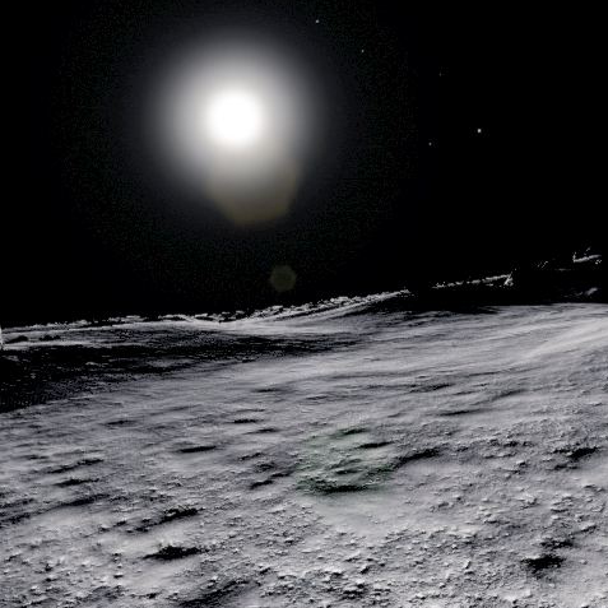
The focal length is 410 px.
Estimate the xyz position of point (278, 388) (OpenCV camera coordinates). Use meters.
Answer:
(-0.91, 2.99, 14.06)

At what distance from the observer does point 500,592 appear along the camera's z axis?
3382 millimetres

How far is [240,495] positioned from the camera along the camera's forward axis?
6.19 m

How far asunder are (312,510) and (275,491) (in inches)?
39.2

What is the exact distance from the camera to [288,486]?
6321mm

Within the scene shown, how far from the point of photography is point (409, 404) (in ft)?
33.4

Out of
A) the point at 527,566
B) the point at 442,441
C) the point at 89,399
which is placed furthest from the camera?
the point at 89,399

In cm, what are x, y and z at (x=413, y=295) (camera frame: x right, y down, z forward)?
(1140, -75, 4299)

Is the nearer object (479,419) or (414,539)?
(414,539)

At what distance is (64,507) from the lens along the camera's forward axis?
649 centimetres

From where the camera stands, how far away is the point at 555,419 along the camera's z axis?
729 cm

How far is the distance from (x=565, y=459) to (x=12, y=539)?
792 cm

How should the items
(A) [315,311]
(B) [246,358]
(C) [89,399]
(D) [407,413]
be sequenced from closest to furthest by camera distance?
(D) [407,413], (C) [89,399], (B) [246,358], (A) [315,311]

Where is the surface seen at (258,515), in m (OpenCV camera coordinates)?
(-0.63, 2.91, 5.44)

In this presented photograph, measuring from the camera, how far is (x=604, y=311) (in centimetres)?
2321

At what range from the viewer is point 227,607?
3.63m

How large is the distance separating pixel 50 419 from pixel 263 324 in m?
27.7

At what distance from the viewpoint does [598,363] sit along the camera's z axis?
10470mm

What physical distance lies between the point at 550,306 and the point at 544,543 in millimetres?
31708

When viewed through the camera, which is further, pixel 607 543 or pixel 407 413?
pixel 407 413

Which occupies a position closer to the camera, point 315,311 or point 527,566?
point 527,566

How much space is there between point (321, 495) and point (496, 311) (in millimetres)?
29206

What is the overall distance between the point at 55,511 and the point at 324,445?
187 inches
